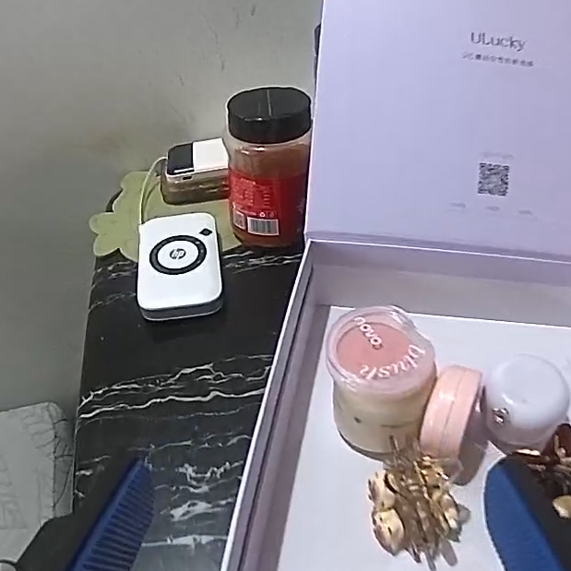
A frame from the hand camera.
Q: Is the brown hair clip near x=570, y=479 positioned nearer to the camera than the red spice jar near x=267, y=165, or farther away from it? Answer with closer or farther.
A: Closer
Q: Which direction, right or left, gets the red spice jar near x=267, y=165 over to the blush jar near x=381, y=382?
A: Right
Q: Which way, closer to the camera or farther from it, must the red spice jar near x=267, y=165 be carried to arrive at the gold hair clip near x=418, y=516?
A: Closer
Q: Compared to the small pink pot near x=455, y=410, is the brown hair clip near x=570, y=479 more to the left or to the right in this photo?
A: Right
